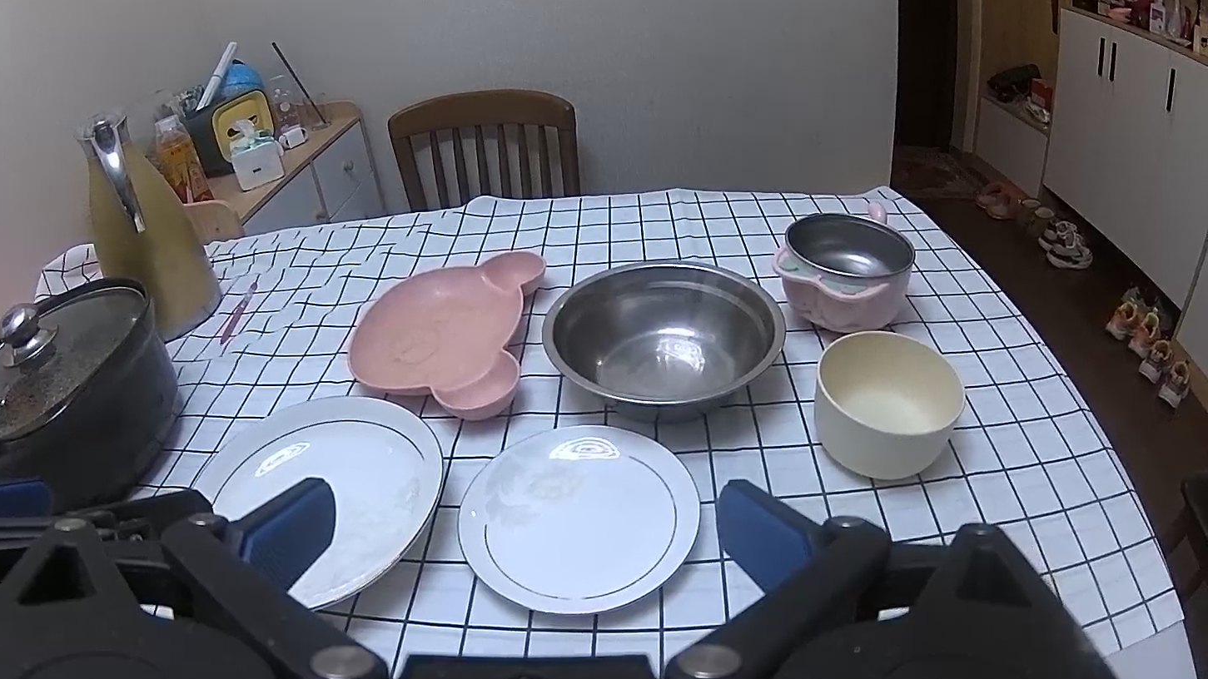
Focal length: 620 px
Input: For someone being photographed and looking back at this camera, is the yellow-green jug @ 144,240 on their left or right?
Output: right
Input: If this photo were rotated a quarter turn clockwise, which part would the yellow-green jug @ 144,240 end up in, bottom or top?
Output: top
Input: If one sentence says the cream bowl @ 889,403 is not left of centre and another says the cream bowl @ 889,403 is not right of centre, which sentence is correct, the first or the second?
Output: the first
